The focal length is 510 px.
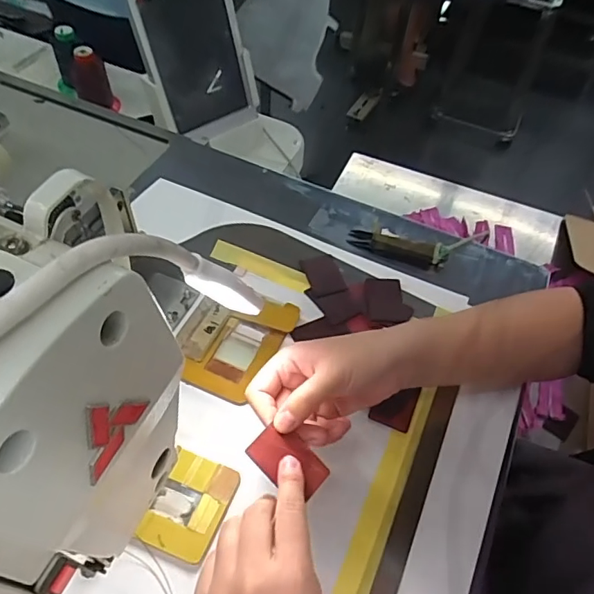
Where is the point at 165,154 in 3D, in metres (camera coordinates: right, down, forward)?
(-0.158, -0.171, 0.627)

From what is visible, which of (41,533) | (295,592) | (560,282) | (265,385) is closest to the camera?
(41,533)

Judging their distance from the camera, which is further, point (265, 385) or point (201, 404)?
point (201, 404)

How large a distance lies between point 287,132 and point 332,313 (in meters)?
0.47

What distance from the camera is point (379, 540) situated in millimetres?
367

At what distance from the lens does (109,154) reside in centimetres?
64.2

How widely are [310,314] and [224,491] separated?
0.18m

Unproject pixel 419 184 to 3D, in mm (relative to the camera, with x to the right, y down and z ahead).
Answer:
(243, -223, 1023)

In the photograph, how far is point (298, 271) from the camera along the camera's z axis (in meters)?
0.52

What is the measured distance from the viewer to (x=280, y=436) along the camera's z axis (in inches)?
12.93

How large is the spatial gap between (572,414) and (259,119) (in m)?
0.65

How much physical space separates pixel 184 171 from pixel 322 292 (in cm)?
23.4

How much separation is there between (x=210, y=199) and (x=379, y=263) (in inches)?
7.91

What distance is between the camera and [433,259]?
0.53 meters

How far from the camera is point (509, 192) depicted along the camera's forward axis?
6.145 feet

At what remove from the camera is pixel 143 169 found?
633 mm

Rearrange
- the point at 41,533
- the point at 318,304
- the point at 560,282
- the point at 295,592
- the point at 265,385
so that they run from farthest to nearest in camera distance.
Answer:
the point at 560,282 → the point at 318,304 → the point at 265,385 → the point at 295,592 → the point at 41,533

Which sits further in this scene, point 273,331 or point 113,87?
point 113,87

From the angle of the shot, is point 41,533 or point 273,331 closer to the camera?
point 41,533

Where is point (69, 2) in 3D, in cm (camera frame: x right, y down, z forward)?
(-47.1, -61.0, 110.0)

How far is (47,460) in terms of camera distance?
171mm

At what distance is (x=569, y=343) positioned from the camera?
41.4cm

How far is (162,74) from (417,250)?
1.482 ft
